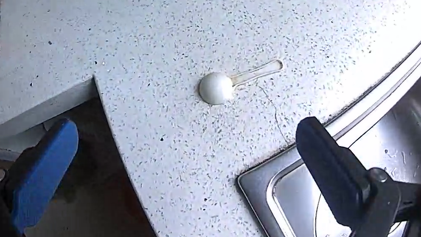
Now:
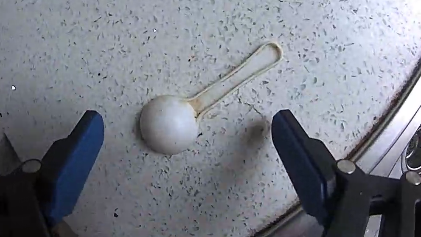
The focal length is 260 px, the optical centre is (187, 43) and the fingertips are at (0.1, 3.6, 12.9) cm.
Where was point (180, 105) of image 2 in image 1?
[226, 79]
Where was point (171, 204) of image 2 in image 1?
[202, 136]
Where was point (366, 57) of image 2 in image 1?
[329, 81]
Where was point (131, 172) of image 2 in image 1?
[184, 111]
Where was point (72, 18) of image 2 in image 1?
[174, 21]
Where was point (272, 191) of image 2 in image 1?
[263, 140]
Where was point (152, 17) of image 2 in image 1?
[221, 33]
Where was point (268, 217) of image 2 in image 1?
[257, 158]
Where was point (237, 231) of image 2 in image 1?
[237, 164]
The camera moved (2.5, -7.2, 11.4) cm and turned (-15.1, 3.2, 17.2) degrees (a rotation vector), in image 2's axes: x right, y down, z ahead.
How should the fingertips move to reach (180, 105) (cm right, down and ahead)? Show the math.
Same point in image 1: (226, 79)
Lens distortion: small
Corrected for the turn = (226, 79) rotated by (15.1, -3.2, -17.2) degrees = (210, 0)
Parallax in y = 0 − 105 = -105 px
Pixels from centre = 0 − 43 = -43 px
Depth = (focal length × move down − pixels from centre × move ahead) ÷ parallax = (260 × (-7.2) − (-43) × 11.4) ÷ (-105) = (-1872 − (-490.2)) ÷ (-105) = -1381.8 ÷ (-105) = 13.2 cm
Right of the camera = (x − centre x) × depth ÷ focal length = (180 − 187) × 13.2 ÷ 260 = -0.4 cm
Down from the camera = (y − centre y) × depth ÷ focal length = (105 − 43) × 13.2 ÷ 260 = 3.1 cm
Offset = (right, down, depth) − fingertips = (-0.4, 3.1, 13.2) − (0.1, 3.6, 12.9) = (-0.5, -0.5, 0.3) cm
Is that point where the fingertips would close? yes
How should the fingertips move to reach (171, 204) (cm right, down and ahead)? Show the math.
Same point in image 1: (202, 136)
Lens distortion: too large to triangulate
Estimated depth ≈ 12.5 cm
Right of the camera ≈ -0.9 cm
Down from the camera ≈ 9.0 cm
Offset = (right, down, depth) − fingertips = (-0.9, 9.0, 12.5) − (0.1, 3.6, 12.9) = (-1.0, 5.4, -0.4) cm
Is that point where the fingertips would close? no
